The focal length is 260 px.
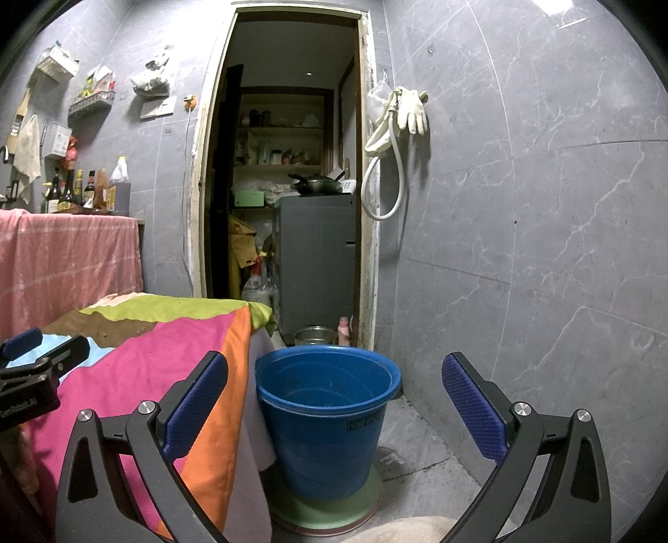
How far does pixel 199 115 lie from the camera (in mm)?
788

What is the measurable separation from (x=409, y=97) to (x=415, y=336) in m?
0.882

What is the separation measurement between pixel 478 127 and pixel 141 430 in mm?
786

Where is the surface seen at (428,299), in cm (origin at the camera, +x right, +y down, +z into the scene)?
(33.3, 7.3, 83.8)

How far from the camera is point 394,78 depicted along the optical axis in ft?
2.951

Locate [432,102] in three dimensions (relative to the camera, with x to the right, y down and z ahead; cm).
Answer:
(35.0, -60.9, 68.5)

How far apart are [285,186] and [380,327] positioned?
5.169ft

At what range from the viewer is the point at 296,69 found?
1621 millimetres

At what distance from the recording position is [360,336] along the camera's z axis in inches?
44.69

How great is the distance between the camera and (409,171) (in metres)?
0.908

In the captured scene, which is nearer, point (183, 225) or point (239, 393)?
point (239, 393)

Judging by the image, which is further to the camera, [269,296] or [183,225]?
[269,296]

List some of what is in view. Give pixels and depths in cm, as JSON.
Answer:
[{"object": "cloth-covered table", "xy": [166, 355], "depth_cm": 28.4}, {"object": "floor", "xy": [421, 451], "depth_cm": 65.2}]

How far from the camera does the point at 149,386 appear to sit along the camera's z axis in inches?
8.66

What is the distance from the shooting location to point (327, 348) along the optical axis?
22.09 inches

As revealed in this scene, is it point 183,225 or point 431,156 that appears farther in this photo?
point 183,225

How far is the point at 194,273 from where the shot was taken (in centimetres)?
90.5

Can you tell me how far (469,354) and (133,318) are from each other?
2.709 feet
